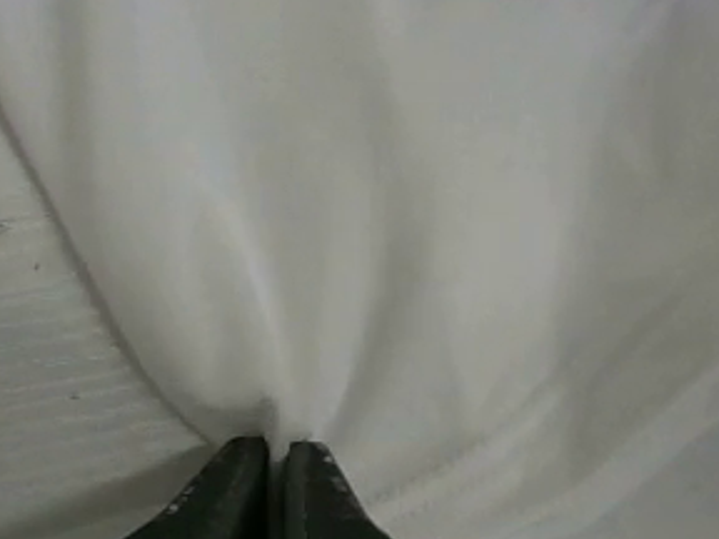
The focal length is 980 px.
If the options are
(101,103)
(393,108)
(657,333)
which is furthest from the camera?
(657,333)

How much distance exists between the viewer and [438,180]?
0.159 metres

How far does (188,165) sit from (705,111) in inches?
3.76

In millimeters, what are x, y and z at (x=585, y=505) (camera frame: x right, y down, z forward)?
(42, 44, 179)

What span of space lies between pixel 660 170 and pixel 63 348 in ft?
0.356

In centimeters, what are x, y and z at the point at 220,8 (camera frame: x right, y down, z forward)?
(-2.0, -3.8, 14.4)

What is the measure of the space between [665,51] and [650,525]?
0.089 metres

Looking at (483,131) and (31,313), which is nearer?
(31,313)

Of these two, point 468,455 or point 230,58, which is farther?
point 468,455

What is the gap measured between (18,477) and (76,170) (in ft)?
0.146

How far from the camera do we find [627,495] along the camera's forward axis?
0.187m

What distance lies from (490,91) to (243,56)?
0.140ft

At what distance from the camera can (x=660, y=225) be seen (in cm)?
18.0

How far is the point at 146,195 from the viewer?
0.137m

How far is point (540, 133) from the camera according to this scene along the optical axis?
0.169 metres

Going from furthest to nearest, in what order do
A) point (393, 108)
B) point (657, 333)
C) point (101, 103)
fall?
point (657, 333)
point (393, 108)
point (101, 103)

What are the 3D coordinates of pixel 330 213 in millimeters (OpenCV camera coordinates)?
(-5, -9, 152)

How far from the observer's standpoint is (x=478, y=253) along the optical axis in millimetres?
164

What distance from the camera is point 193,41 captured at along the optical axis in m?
0.141

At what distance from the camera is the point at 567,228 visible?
0.568ft

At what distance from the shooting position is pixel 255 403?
0.146 metres

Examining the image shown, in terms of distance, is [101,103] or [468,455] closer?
[101,103]

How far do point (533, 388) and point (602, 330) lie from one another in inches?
0.69
